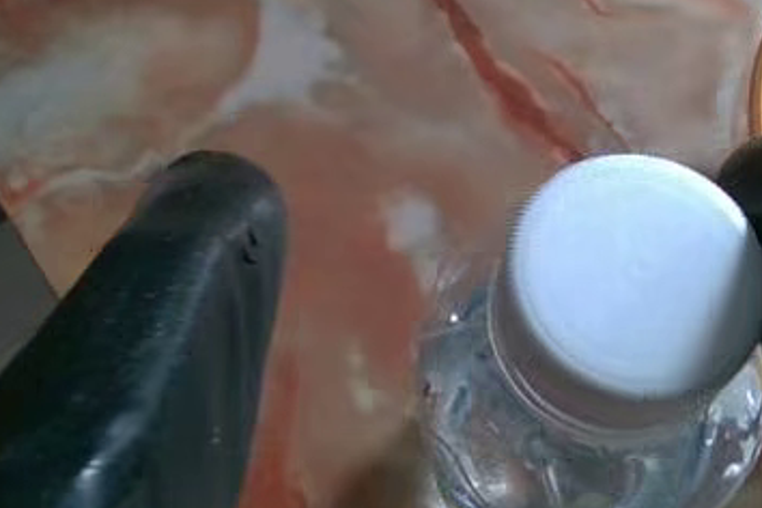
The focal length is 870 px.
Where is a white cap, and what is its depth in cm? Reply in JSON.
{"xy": [631, 308], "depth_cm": 8.8}
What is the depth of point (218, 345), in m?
0.073
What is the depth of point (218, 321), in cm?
7.3
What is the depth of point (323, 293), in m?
0.225
